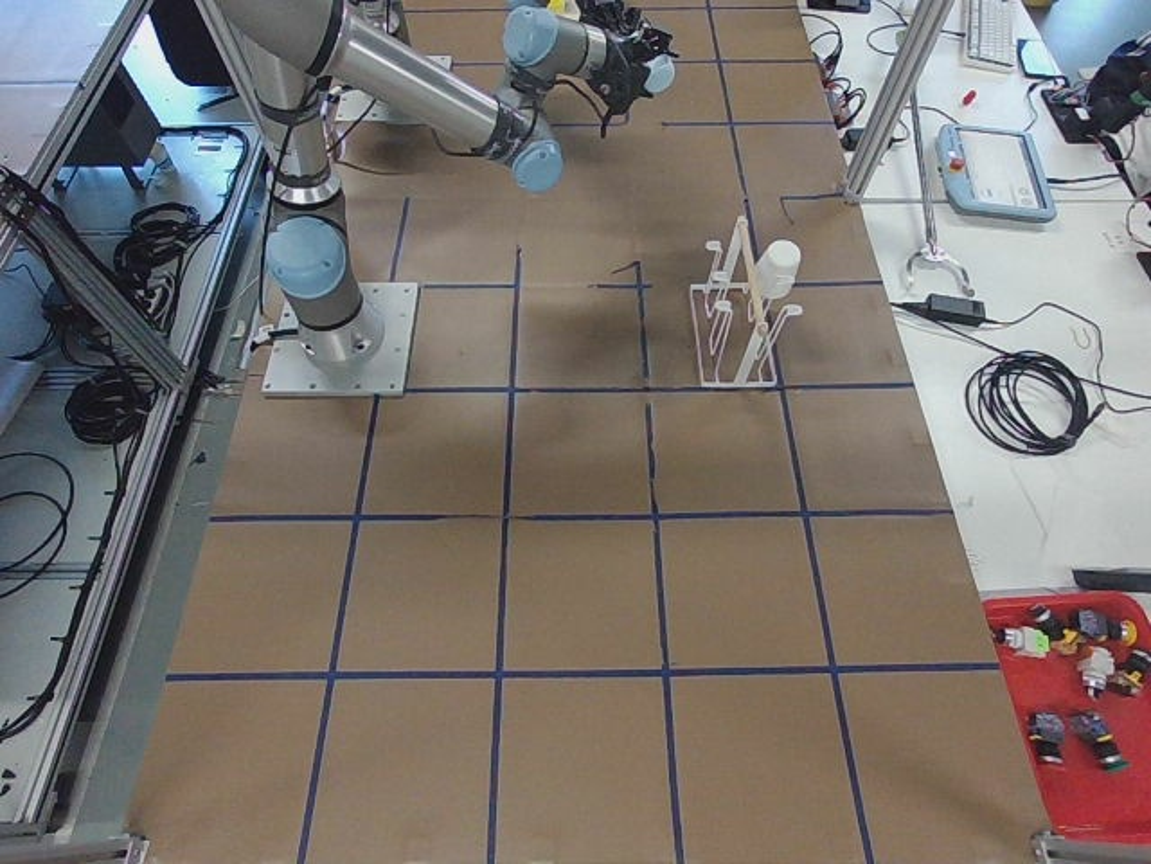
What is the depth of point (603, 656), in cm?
95.5
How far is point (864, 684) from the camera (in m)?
0.931
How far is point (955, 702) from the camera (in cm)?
91.8
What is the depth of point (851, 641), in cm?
95.9
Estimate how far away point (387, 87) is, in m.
0.819
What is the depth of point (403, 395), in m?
1.179
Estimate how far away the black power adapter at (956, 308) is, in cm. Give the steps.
True size: about 11.3 cm
Edges: (927, 304), (984, 313)
Size in the image = sqrt((984 - 927)^2 + (313 - 304)^2) = 58 px
Focal length: about 660 px
Depth = focal length * true size / size in the image = 660 * 11.3 / 58 = 128.6 cm
